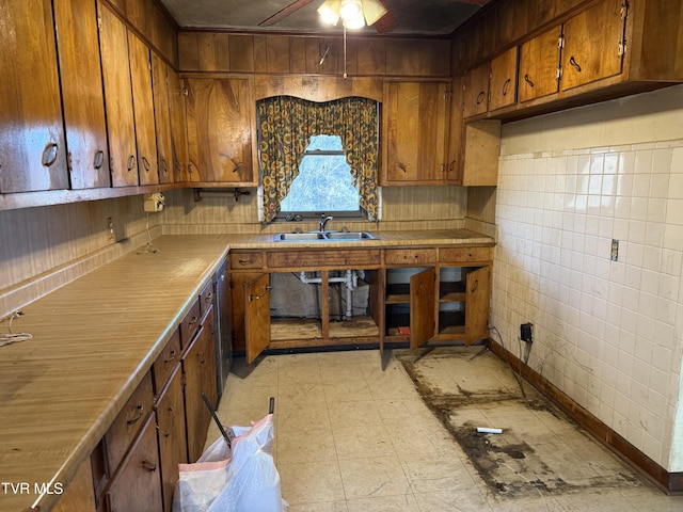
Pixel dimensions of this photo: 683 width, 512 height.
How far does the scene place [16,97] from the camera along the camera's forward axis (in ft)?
4.16

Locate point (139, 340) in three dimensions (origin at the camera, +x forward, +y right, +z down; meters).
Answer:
(1.41, -0.62, 0.26)

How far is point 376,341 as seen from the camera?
3650mm

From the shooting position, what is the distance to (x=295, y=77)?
3514 millimetres

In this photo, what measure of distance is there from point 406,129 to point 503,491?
2.64m

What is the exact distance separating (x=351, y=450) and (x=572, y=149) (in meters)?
2.08

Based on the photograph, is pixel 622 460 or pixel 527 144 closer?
pixel 622 460

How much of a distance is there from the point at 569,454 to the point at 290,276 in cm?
245

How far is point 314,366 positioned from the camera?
3402 mm

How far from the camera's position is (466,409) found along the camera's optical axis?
2.78 metres

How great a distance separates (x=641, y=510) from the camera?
1.93m

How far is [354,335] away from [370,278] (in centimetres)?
54

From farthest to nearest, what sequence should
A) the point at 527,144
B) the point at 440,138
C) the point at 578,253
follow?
the point at 440,138, the point at 527,144, the point at 578,253

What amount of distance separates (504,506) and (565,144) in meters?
1.99

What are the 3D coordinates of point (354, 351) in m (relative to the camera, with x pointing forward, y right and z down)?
(3.68, 0.11, 0.77)

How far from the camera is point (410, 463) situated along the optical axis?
226cm

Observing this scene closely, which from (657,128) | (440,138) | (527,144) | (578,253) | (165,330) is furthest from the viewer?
(440,138)

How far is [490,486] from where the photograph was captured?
209 cm

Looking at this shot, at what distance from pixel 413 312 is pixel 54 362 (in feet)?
7.97

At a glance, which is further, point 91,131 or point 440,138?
point 440,138

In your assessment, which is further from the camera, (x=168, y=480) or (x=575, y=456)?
(x=575, y=456)

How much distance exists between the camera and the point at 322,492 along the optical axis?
2055 mm

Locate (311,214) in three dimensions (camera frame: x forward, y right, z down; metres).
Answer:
(4.01, -0.27, -0.36)
